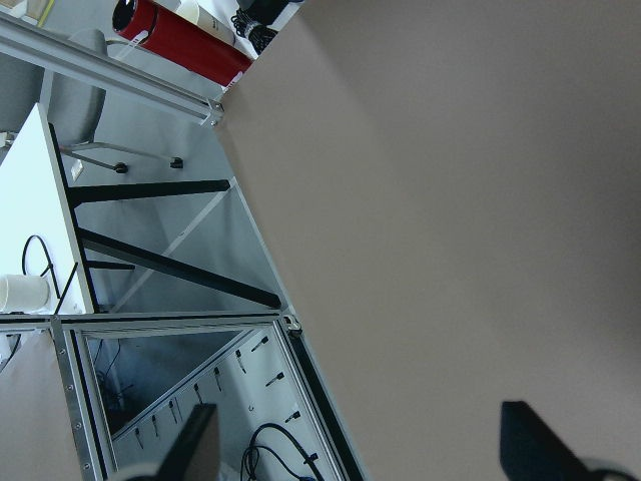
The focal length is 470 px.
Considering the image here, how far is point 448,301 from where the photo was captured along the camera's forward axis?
451 mm

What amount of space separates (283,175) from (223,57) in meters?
0.231

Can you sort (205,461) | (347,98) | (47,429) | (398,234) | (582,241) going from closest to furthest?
1. (205,461)
2. (582,241)
3. (398,234)
4. (347,98)
5. (47,429)

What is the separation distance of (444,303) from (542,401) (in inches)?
4.62

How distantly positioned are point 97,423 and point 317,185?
0.543 m

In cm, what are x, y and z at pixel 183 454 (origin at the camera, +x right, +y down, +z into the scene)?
(-3.3, 5.0, 11.1)

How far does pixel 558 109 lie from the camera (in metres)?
0.419

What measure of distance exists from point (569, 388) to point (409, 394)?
0.472 ft

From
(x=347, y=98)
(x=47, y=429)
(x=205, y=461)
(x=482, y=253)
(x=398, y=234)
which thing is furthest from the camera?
(x=47, y=429)

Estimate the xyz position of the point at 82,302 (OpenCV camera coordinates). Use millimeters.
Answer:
(-458, 114, 895)

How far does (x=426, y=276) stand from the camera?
46.8cm

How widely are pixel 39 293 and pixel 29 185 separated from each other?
0.297 m

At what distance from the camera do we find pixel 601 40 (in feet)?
1.336

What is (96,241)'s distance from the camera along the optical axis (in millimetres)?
1050

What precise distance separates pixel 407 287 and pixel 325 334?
112 mm

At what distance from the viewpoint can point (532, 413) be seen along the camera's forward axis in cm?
12.2

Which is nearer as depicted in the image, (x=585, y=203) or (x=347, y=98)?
(x=585, y=203)

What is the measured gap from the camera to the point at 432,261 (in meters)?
0.466

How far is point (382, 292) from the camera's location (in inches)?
19.41

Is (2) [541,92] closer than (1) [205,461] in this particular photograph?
No

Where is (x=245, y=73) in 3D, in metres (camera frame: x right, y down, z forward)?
(-0.106, -0.239, 0.658)

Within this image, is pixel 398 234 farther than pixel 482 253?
Yes

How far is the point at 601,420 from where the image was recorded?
1.188 ft
